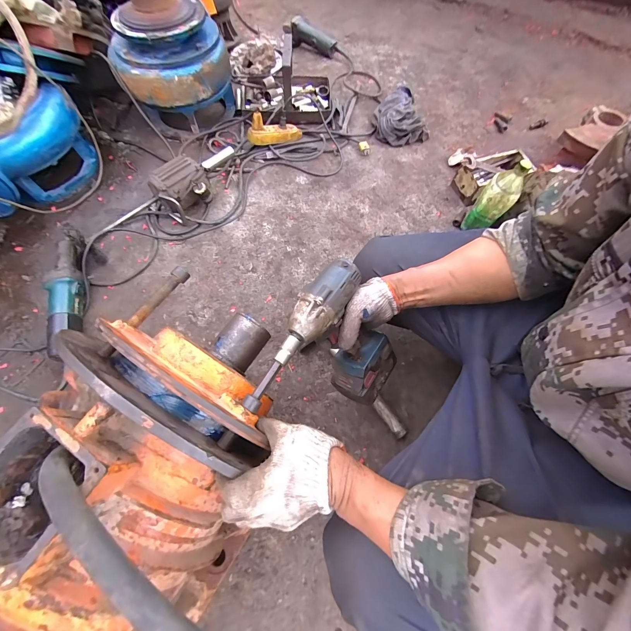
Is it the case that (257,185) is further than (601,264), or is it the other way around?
(257,185)

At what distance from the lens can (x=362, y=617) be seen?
1.013ft

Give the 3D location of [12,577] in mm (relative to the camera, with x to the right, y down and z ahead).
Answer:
(-233, 201, 219)

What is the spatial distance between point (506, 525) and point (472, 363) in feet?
0.730

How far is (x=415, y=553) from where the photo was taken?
256 millimetres

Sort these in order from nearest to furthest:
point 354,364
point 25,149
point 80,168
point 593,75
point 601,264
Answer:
point 601,264
point 354,364
point 25,149
point 80,168
point 593,75

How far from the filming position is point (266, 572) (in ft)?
1.723

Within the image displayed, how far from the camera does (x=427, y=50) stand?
3.600 ft

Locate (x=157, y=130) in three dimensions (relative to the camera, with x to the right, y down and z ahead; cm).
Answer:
(-53.5, -62.8, 96.5)

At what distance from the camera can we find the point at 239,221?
0.852 metres

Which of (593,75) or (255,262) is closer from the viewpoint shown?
(255,262)

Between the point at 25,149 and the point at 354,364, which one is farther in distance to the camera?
the point at 25,149

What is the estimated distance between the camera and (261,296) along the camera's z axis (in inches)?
29.87

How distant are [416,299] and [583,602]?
13.40 inches

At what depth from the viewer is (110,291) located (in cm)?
74.5

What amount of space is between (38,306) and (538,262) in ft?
3.479

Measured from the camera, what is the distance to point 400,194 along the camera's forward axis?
894 mm

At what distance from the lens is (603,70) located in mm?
1084

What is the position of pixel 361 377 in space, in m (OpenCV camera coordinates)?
(0.077, 0.104, 0.476)

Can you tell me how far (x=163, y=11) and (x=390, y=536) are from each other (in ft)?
3.944

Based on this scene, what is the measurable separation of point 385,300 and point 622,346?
0.261 m

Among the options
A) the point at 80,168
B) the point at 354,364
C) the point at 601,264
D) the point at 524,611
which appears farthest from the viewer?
the point at 80,168

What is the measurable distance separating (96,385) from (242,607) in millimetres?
515
